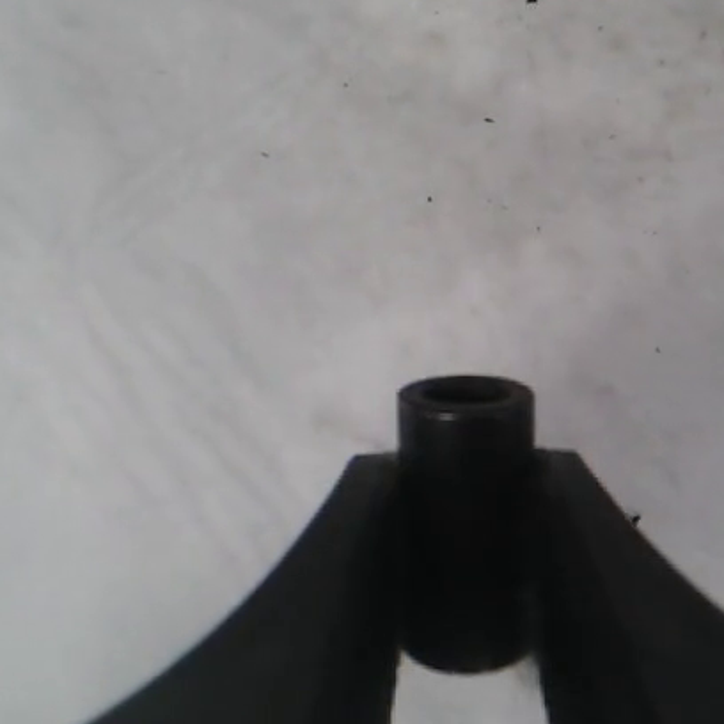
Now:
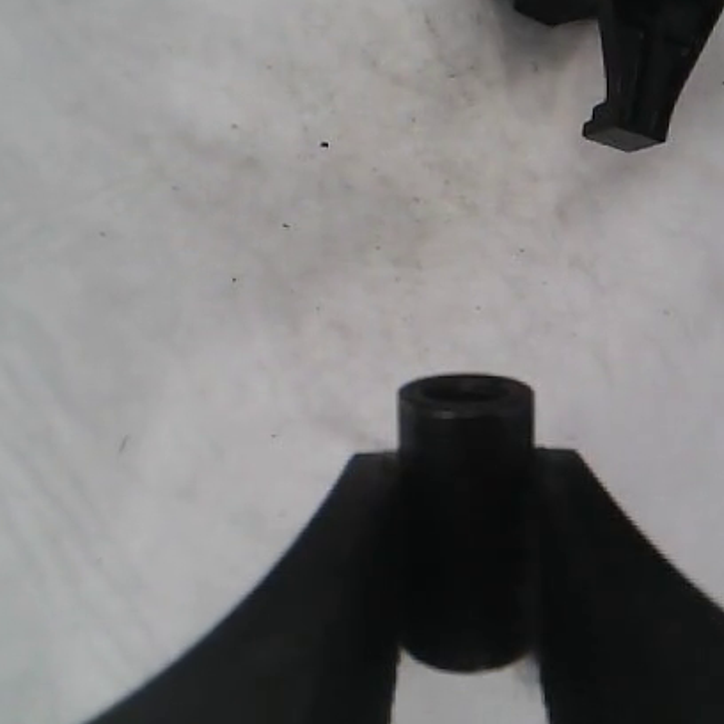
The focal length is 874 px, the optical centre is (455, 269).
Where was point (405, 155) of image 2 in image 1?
[642, 1]
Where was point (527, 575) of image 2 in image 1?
on the gripper
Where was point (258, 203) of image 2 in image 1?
[450, 92]
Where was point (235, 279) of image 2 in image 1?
[430, 197]
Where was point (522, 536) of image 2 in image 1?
on the gripper
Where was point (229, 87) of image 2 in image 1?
out of view
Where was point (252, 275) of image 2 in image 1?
[452, 190]
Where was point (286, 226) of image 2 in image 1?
[489, 120]
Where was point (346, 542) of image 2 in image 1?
on the gripper
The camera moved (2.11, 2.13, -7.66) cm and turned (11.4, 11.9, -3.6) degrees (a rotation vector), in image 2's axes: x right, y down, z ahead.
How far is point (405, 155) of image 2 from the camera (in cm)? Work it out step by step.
Match in image 1: (642, 1)
Lens distortion: small
Corrected for the turn = (642, 1) rotated by (-11.4, -11.9, 3.6) degrees = (464, 193)
Shift in x = 464 - 405 = 59 px
Pixels from centre = 464 - 455 = 9 px
Depth = (focal length * move right - pixels from centre * move ahead) / shift = (874 * 2.11 - 9 * (-7.66)) / 59 = (1844.14 - (-68.94)) / 59 = 1913.08 / 59 = 32.4 cm
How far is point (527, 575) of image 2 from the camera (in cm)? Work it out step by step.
Match in image 1: it moves with the camera, so can't triangulate
Depth ≈ 10.8 cm
